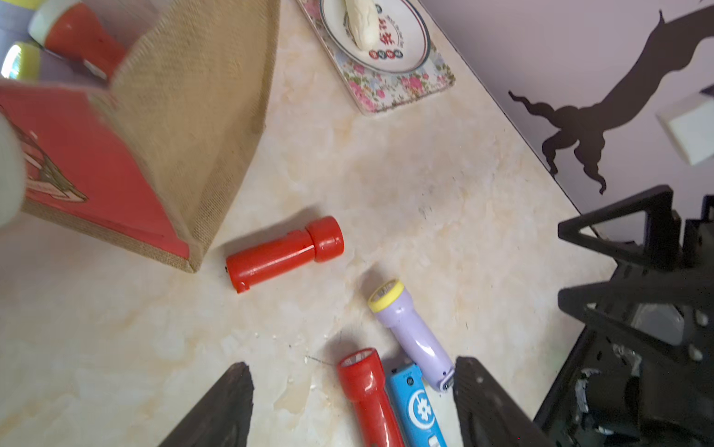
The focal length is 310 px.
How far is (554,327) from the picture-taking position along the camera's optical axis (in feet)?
1.560

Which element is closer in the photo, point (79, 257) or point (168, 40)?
point (168, 40)

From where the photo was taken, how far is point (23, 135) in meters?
0.148

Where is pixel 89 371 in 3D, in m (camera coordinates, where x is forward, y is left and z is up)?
(0.264, 0.226, -0.116)

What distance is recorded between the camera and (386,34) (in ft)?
1.721

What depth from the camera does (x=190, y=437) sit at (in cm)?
6.8

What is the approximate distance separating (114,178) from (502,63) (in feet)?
2.292

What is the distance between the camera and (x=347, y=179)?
1.369ft

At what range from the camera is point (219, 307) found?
1.033 ft

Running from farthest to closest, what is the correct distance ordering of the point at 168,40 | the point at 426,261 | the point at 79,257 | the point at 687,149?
the point at 426,261 → the point at 79,257 → the point at 687,149 → the point at 168,40

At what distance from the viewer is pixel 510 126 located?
59.1 cm

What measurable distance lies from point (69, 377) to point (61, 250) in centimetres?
10.3

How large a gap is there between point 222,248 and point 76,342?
0.135m

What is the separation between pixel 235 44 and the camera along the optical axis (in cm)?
19.5

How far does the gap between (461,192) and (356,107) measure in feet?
0.671

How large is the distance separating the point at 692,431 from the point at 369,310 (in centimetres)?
33.5

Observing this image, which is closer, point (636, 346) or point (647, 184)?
point (636, 346)

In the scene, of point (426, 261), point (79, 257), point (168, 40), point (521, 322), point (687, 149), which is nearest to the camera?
point (168, 40)

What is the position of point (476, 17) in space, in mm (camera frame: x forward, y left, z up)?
(627, -247, 400)

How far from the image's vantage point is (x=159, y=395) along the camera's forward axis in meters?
0.278

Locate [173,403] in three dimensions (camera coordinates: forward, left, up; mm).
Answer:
(280, 162, -148)

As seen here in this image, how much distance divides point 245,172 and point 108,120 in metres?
0.257

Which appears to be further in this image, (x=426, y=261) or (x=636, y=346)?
(x=426, y=261)
